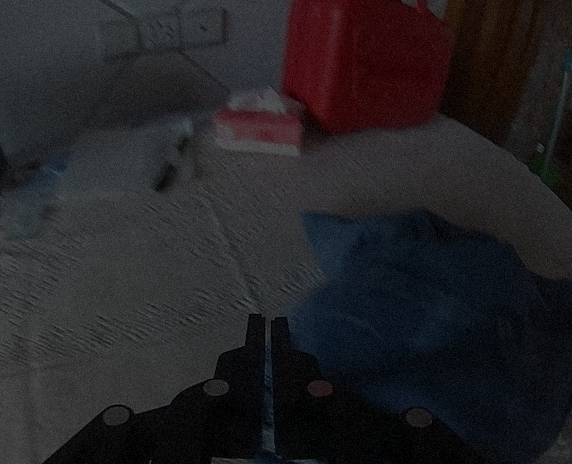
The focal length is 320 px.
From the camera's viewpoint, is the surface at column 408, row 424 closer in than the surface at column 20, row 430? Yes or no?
Yes.
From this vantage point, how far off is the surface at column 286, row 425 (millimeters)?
Somewhere near 69 mm.
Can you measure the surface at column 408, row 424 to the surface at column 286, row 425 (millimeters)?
About 30 mm, straight-line.
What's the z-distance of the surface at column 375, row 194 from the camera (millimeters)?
Roughly 371 mm.
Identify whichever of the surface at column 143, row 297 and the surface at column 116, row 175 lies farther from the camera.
That's the surface at column 116, row 175.
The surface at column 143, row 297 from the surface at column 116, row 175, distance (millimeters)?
Just about 170 mm.
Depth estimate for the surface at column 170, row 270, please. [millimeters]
Around 261 mm.
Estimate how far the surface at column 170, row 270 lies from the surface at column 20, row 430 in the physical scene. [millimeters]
I get 193 mm.
